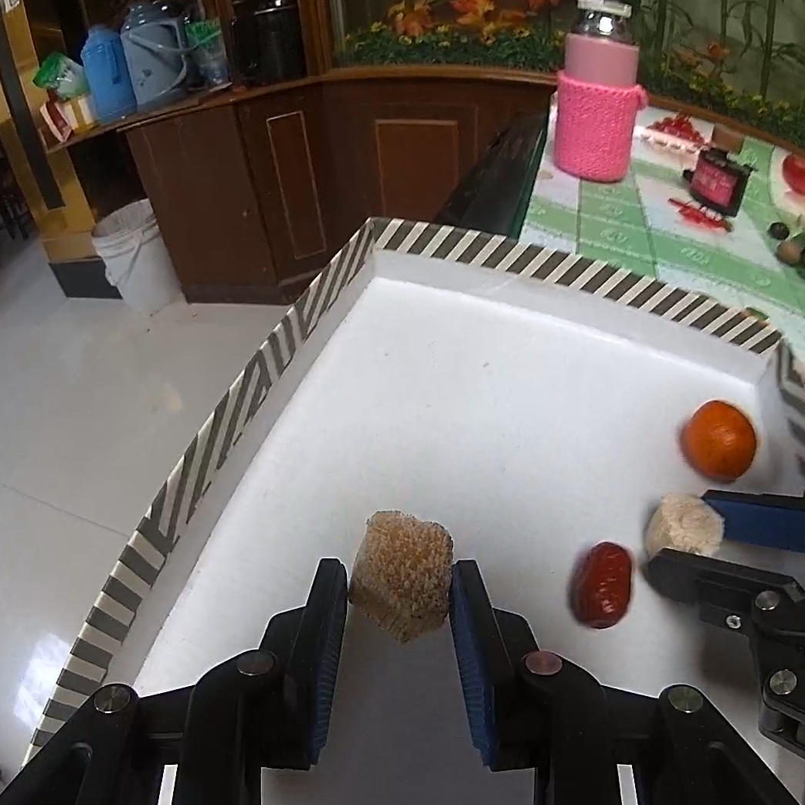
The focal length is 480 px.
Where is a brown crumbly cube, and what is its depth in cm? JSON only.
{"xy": [402, 565], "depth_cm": 11.3}
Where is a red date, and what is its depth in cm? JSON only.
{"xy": [600, 593], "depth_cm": 13.0}
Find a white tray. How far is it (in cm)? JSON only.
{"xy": [510, 409], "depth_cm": 19.0}
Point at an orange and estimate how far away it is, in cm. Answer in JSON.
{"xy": [716, 440], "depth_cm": 15.4}
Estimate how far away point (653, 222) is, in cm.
31.9
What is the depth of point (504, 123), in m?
0.966
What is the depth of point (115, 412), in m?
1.273
